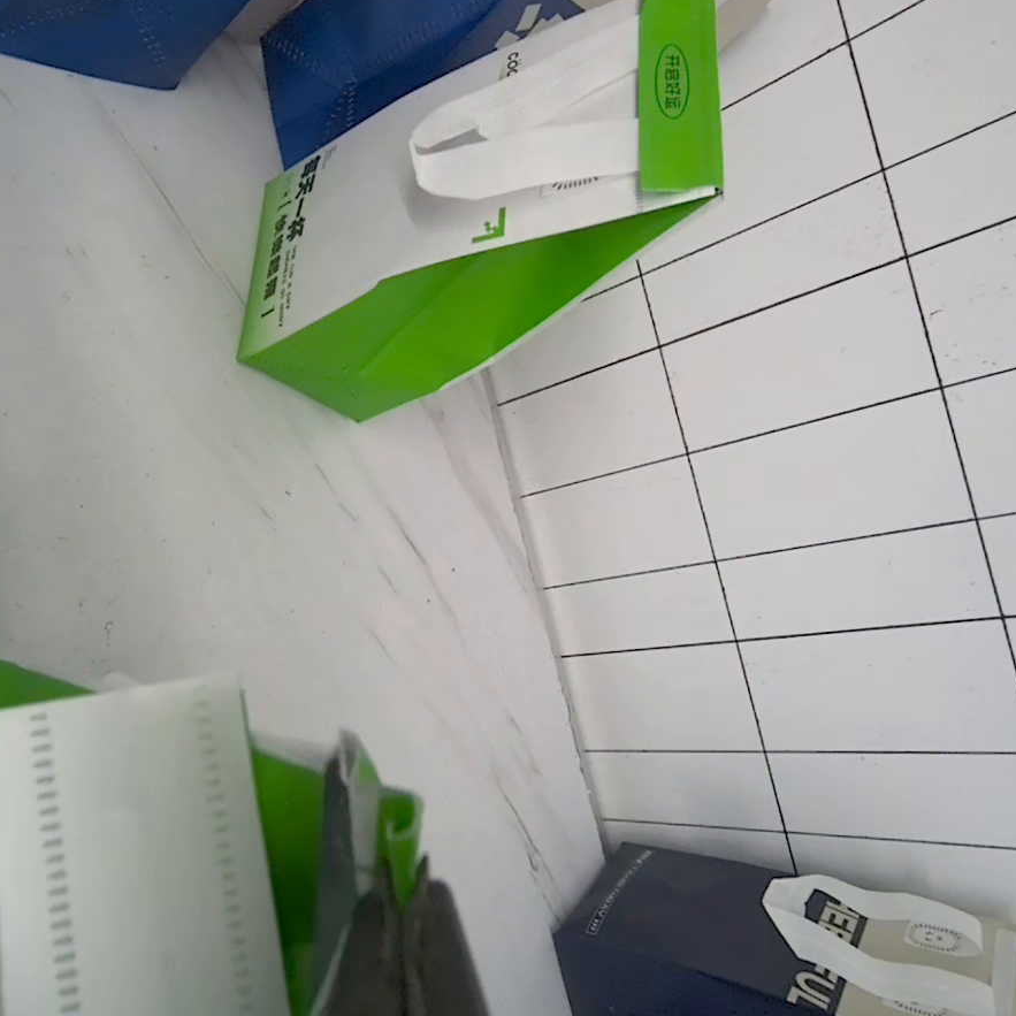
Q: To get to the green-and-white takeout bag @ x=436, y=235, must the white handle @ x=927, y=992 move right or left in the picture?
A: Left
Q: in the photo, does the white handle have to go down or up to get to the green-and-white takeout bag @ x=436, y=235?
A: Up
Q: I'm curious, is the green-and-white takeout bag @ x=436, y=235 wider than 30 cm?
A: Nope
